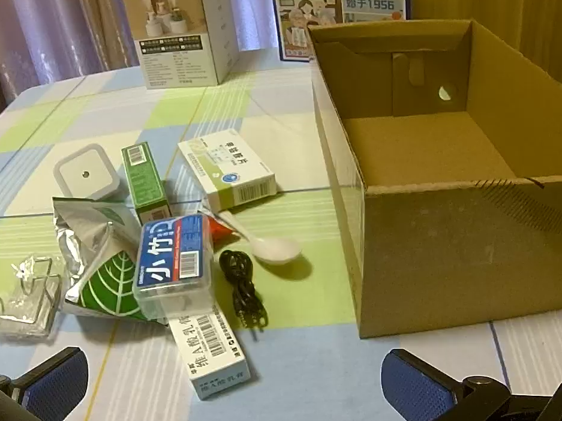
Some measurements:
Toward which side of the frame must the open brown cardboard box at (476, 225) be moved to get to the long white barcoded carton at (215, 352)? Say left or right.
Left
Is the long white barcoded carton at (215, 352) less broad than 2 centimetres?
No
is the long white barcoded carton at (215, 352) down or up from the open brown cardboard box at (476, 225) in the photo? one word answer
Down
